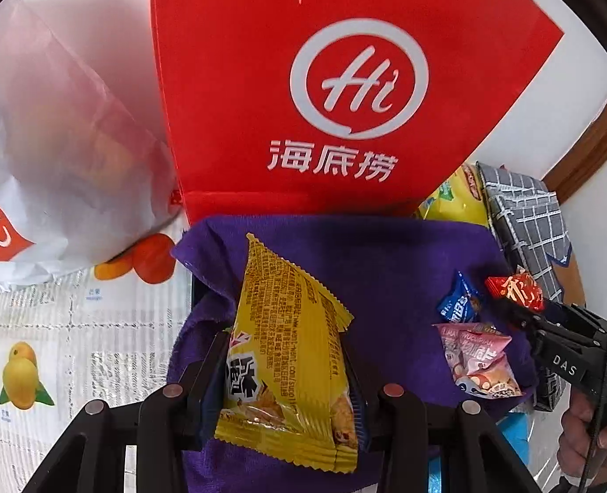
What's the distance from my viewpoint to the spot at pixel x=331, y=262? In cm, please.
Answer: ~23.8 cm
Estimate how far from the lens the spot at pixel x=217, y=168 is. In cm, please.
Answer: ~17.9 cm
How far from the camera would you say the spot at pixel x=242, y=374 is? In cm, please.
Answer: ~8.3 cm
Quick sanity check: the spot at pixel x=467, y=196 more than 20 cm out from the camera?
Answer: yes
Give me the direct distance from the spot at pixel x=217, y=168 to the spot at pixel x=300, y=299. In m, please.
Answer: ~0.121 m
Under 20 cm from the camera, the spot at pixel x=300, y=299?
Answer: yes
